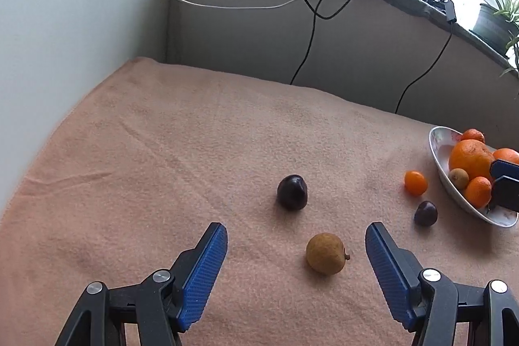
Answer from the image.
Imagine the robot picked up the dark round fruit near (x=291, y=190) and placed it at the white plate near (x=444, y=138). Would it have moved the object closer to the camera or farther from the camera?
Farther
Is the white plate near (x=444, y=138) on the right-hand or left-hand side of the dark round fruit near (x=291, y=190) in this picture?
Right
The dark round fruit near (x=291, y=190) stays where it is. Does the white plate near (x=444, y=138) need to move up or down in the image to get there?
Down
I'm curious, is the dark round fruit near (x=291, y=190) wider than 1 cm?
Yes
